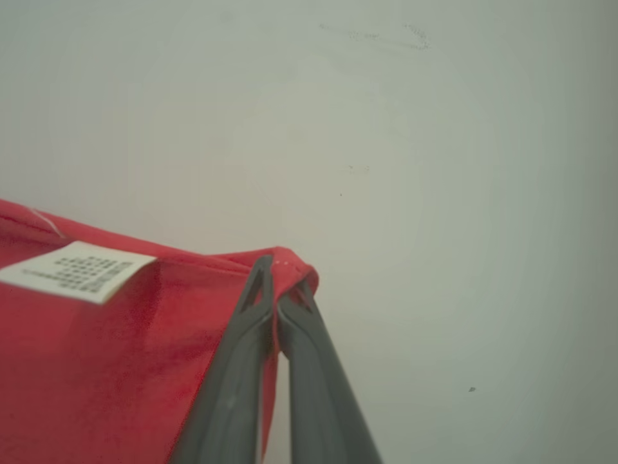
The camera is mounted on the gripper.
Depth estimate for the surface at column 535, row 207, please. Roughly is fine. Reply in plain English. -> Looks like 0.27 m.
Please tell me the depth of the surface at column 49, row 55 as seen from the camera. Roughly is fine. Reply in plain English. -> It's roughly 0.24 m from the lens.
How far away from the viewer does the plain pale wall at column 422, row 160 sit? Roughly is fine. Reply in plain English. -> 0.26 m, roughly.
I want to know how far the plain pale wall at column 422, row 160 is from the surface at column 407, row 386. Roughly is fine. Reply in plain English. -> roughly 0.21 m
the depth at the surface at column 407, row 386? Roughly is fine. Reply in plain English. -> Approximately 0.30 m.
Depth reading at the surface at column 521, row 183? Roughly is fine. Reply in plain English. -> Its depth is about 0.27 m.
need distance the surface at column 353, row 96 to the surface at column 521, row 183
Roughly is fine. Reply in plain English. -> Looks like 0.15 m.
What's the distance from my viewpoint to the surface at column 539, row 310? Roughly is fine. Reply in plain English. -> About 0.27 m from the camera.
